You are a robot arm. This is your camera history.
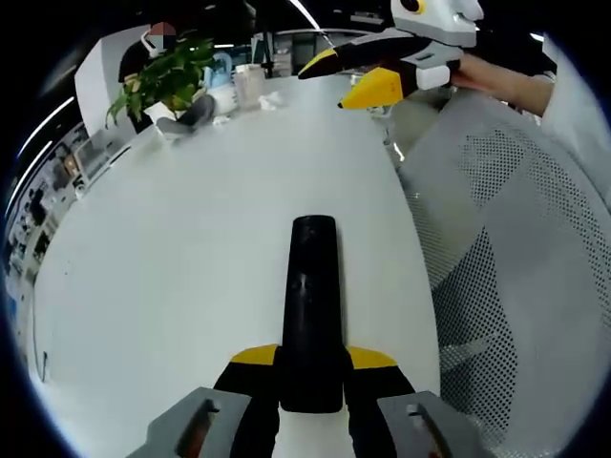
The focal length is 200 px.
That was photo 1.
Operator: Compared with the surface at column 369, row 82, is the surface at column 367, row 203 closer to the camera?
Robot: No
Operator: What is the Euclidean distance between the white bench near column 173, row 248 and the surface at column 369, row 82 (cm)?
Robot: 23.4
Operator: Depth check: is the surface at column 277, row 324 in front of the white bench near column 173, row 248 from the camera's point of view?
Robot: Yes
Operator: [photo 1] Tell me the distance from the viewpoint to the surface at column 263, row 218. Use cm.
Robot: 19.7
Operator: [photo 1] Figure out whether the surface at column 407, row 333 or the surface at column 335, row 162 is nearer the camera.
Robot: surface at column 407, row 333
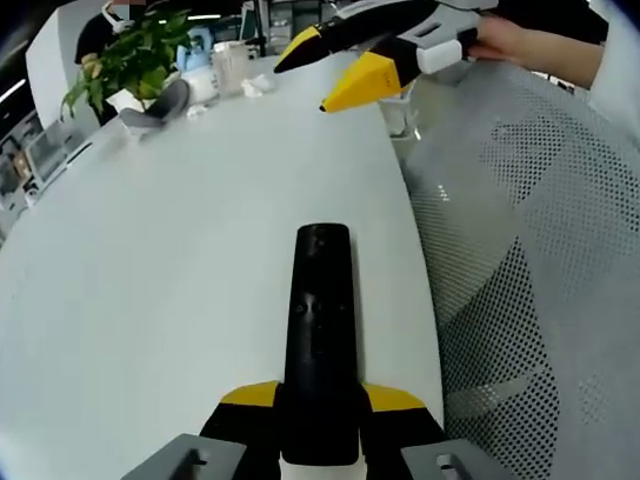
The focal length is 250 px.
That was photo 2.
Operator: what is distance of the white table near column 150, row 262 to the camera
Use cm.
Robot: 18.3
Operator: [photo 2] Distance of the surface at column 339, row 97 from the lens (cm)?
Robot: 12.2
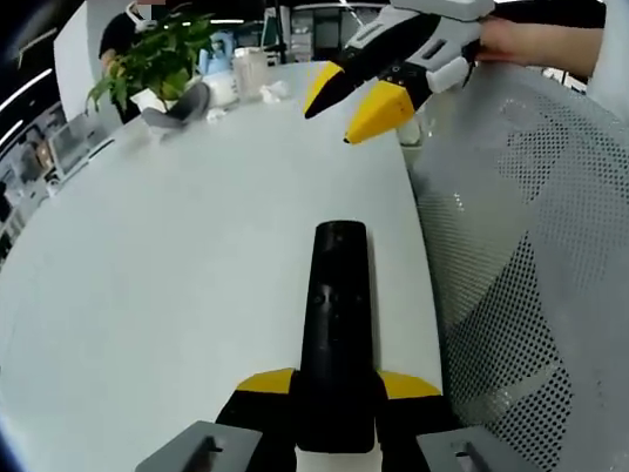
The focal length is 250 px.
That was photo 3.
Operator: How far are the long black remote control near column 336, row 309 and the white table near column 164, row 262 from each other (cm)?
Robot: 16.6
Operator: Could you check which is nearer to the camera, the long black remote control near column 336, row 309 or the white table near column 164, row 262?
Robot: long black remote control
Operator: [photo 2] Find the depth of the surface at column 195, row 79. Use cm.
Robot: 44.4
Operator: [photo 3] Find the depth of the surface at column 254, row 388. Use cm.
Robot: 8.6
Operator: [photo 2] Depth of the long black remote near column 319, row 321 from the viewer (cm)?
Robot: 11.8
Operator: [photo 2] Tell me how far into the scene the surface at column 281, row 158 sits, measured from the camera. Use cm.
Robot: 27.5
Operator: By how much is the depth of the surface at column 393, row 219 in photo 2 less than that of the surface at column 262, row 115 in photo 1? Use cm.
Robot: 20.3
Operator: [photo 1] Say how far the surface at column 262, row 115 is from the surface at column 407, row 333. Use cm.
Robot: 51.5
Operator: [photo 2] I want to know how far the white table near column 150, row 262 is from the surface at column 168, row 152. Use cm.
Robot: 23.6
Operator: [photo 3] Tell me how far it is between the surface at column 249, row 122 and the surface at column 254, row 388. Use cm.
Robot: 44.4
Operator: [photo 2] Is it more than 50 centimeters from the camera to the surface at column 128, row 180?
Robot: No
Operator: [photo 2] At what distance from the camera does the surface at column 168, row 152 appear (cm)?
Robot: 32.8
